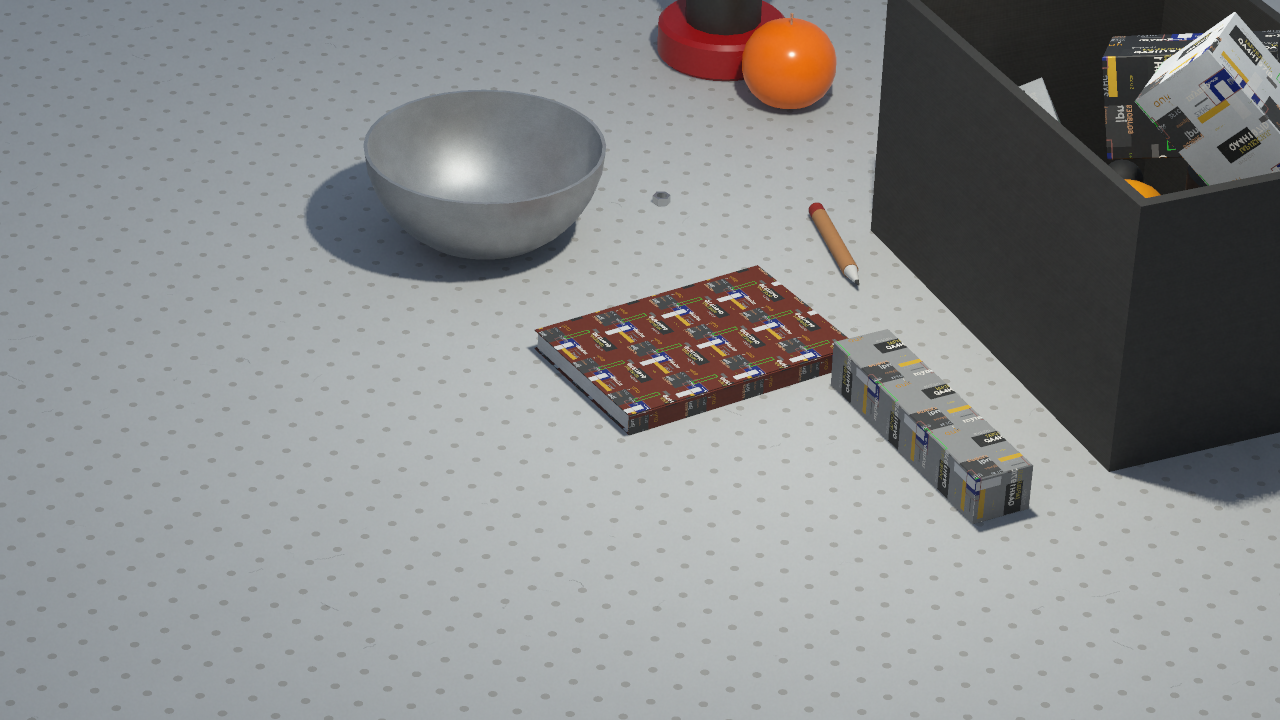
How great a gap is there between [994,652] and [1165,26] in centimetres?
69.8

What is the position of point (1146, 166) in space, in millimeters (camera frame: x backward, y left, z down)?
(-2797, -422, -161)

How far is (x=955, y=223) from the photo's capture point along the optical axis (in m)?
2.584

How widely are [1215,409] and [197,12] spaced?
1.067 m

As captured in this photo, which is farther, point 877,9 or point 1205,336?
point 877,9

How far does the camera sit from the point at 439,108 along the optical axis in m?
2.737

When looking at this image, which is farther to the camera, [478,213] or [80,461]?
[478,213]

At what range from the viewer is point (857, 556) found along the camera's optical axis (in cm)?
233.3

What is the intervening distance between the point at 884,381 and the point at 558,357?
9.90 inches

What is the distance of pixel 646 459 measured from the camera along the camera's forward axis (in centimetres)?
243.0

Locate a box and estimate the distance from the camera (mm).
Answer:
[1219, 103], 2395 mm

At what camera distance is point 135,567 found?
2.298 m

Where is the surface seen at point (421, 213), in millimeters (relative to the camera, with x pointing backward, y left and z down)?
(-2601, 169, -114)

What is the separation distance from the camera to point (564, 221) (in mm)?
2631

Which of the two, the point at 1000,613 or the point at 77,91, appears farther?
the point at 77,91

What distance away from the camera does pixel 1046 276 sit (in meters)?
2.464

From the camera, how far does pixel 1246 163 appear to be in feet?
7.910

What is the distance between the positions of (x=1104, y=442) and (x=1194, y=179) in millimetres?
216
